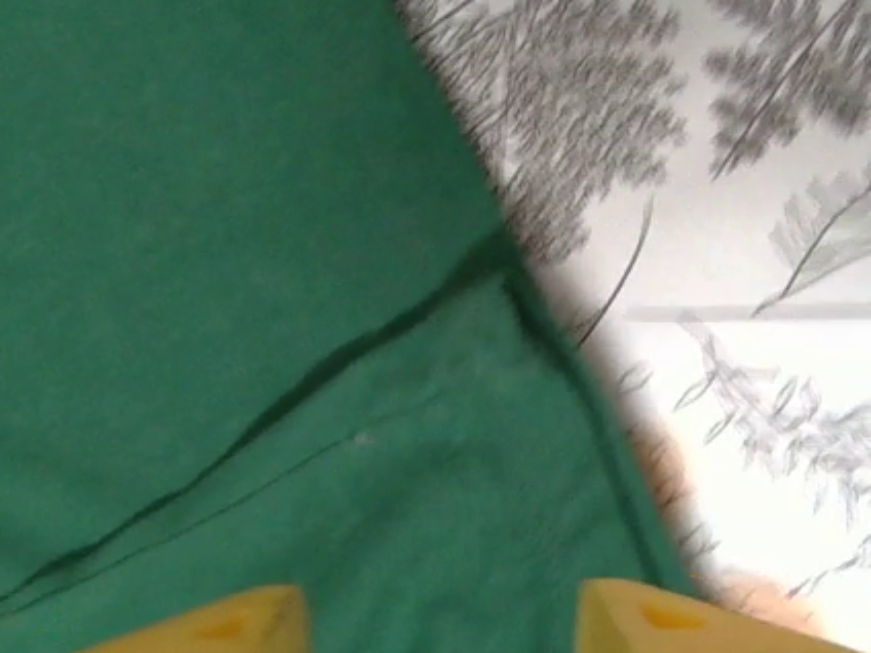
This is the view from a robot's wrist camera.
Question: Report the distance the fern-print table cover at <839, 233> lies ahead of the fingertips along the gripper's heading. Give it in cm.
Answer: 6.5

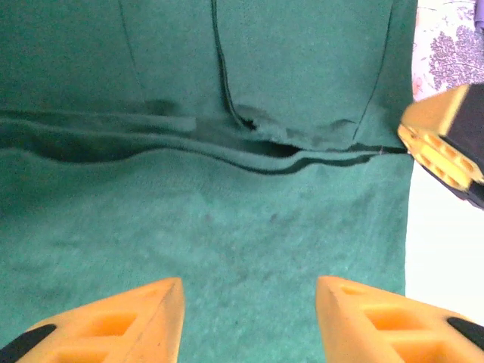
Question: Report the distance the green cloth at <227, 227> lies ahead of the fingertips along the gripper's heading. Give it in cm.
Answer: 8.2

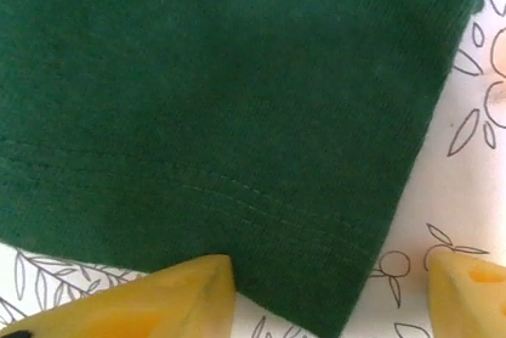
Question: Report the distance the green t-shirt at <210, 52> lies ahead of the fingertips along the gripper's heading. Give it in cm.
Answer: 1.1

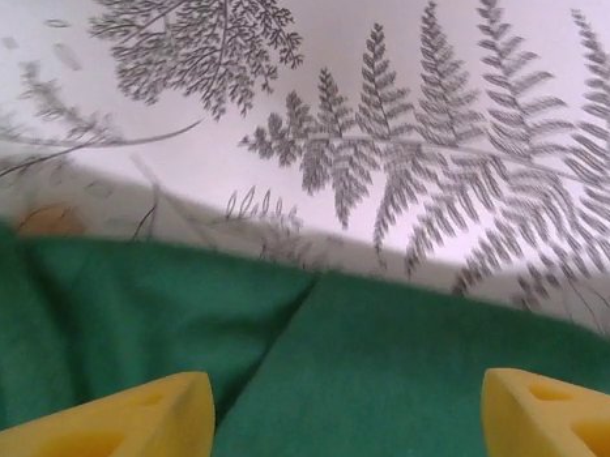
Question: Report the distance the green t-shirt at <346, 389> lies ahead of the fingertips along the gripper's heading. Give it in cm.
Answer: 3.5

